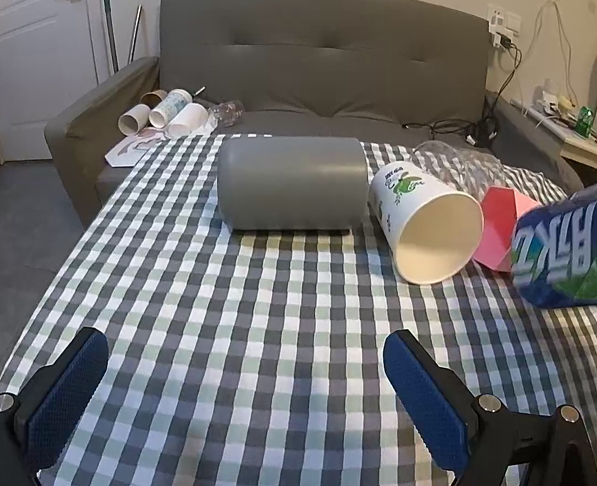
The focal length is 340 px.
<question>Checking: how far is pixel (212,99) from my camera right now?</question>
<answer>I'd say 1.021 meters.</answer>
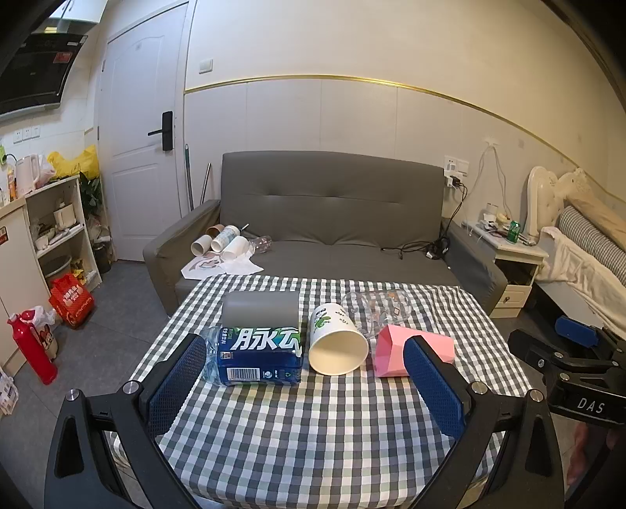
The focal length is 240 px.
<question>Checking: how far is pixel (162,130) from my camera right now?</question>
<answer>I'd say 1.097 meters.</answer>
